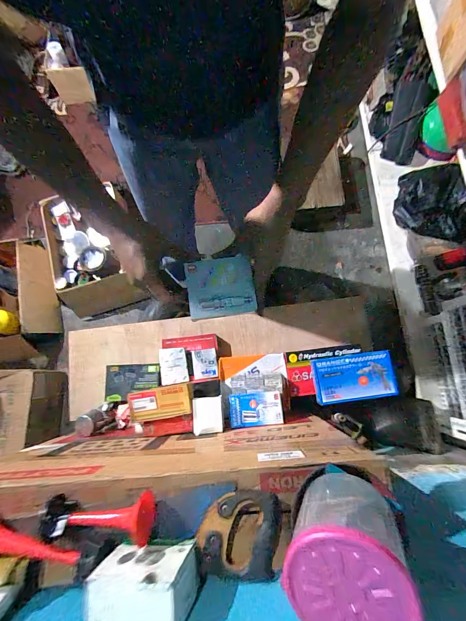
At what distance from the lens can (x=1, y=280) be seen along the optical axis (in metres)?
1.216

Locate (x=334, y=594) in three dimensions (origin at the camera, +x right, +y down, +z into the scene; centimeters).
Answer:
(10.4, 29.1, 30.4)

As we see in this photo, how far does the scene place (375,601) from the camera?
0.286 meters

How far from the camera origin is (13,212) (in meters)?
1.340

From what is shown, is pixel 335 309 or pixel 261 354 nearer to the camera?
pixel 261 354

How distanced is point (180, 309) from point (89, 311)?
0.460 metres

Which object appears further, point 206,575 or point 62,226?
point 62,226

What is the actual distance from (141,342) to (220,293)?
69.9 cm

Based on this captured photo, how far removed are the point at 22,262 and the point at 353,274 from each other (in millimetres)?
1429

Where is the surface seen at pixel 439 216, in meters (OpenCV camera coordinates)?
(0.736, -0.334, 1.055)

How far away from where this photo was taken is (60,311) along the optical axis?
1.295m

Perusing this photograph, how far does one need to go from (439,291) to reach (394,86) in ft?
2.718

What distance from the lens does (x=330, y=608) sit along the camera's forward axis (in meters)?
0.307

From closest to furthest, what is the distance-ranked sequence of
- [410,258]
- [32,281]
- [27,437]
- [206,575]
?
[206,575]
[27,437]
[410,258]
[32,281]

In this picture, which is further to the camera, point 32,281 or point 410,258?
point 32,281

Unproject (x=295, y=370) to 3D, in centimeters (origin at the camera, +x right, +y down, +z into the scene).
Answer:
(20.6, 19.7, 97.9)

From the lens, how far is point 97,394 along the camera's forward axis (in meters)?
0.992

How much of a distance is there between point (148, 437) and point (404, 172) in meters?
1.356

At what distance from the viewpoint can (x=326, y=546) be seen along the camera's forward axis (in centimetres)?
31.0

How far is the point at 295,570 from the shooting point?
321 millimetres

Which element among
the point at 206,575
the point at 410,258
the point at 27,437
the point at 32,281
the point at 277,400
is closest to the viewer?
the point at 206,575

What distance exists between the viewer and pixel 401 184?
1176 mm

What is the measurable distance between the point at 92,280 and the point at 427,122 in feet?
4.851
